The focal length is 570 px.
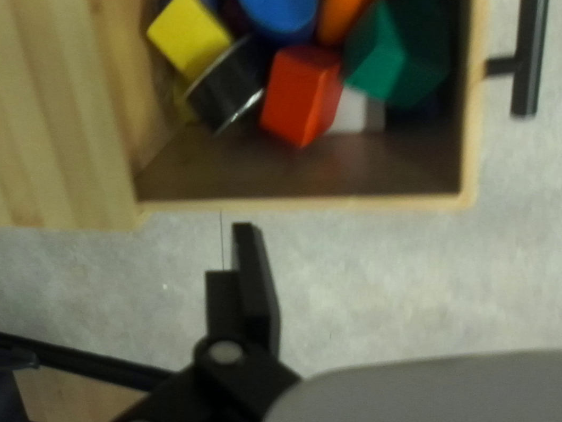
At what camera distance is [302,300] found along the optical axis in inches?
19.72

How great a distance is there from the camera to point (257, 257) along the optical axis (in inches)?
5.25

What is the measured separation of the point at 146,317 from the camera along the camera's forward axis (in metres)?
0.555

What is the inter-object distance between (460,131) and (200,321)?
344mm

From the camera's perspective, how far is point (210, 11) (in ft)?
1.047

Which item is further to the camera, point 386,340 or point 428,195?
point 386,340

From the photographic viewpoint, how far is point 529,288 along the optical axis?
0.444 m

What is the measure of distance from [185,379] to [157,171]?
0.756 feet

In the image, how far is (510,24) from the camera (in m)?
0.363

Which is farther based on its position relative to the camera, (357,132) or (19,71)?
(357,132)

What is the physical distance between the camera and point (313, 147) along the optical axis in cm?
32.1

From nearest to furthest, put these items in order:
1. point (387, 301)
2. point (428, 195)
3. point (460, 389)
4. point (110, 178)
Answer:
point (460, 389)
point (428, 195)
point (110, 178)
point (387, 301)

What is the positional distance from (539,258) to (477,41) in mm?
246

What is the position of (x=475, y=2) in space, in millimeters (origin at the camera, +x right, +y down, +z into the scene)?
(72, -78, 229)

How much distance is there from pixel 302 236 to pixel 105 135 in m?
0.227

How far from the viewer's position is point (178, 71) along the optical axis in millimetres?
359

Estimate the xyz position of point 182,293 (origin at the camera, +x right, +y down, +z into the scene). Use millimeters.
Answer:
(-93, 77, 529)

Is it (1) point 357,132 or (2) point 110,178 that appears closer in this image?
(2) point 110,178

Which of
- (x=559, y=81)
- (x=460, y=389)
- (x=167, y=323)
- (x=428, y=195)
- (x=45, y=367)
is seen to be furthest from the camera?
(x=45, y=367)

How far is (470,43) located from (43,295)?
49.3 cm

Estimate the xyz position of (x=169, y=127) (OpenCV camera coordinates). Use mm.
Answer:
(-73, -54, 368)

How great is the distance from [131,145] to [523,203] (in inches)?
10.60

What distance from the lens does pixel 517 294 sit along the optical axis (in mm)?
449
